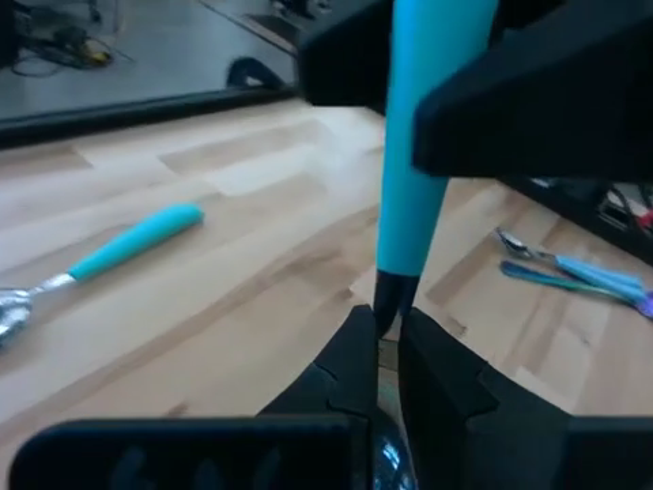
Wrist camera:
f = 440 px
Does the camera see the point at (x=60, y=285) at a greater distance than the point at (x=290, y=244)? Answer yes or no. No
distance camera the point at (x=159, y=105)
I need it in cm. 45.4
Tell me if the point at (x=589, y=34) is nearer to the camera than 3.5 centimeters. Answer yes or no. No
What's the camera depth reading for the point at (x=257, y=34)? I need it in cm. 361.5
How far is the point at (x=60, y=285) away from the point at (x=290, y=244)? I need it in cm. 15.9
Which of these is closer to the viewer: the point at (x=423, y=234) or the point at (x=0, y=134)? point at (x=423, y=234)
